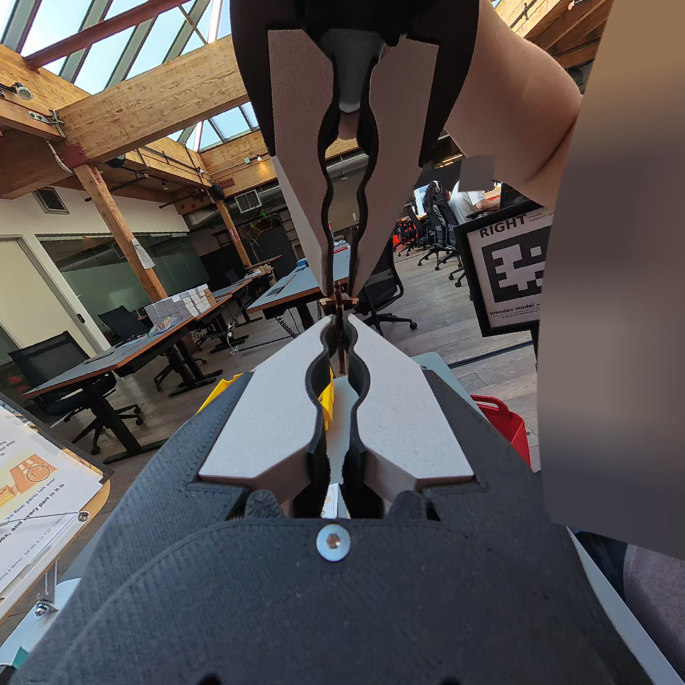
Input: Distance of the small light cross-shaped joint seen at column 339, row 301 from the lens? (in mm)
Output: 143 millimetres.
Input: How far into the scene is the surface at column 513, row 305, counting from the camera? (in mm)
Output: 722 millimetres.
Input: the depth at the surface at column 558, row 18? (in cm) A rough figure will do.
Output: 470 centimetres.
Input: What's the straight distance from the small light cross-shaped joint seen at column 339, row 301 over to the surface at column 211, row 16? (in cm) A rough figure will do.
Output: 675 centimetres.
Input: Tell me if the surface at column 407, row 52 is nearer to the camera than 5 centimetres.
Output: No.
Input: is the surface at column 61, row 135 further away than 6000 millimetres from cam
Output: No.
